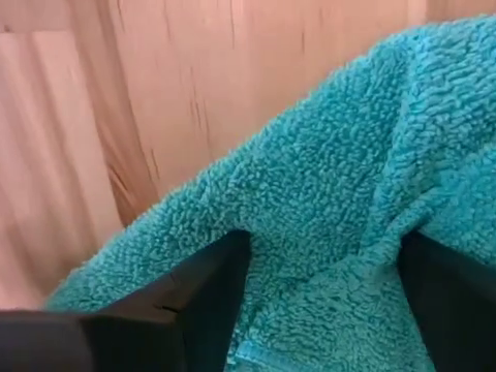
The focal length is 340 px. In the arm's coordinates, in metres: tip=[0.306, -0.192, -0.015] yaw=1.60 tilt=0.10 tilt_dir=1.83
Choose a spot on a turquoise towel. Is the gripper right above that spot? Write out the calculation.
Turquoise towel: at (453, 138)
Where the gripper would land: (326, 247)
Gap right in the picture ≈ 0.030 m
Gap up in the picture ≈ 0.037 m
Picture right, in the arm's axes = (cos(yaw), sin(yaw)) = (cos(1.60), sin(1.60)) = (-0.029, 1.000)
Picture up, in the arm's axes = (-sin(yaw), cos(yaw)) = (-1.000, -0.029)
Move = gap right × picture right + gap up × picture up = 0.030 × (-0.029, 1.000) + 0.037 × (-1.000, -0.029) = (-0.038, 0.029) m
Target = tip + move = (0.306, -0.192) + (-0.038, 0.029) = (0.268, -0.163) m
Distance to move = √((-0.038)² + 0.029²) = 0.048 m
Lined up (within 0.02 m)? 0.048 ≥ 0.02, so no
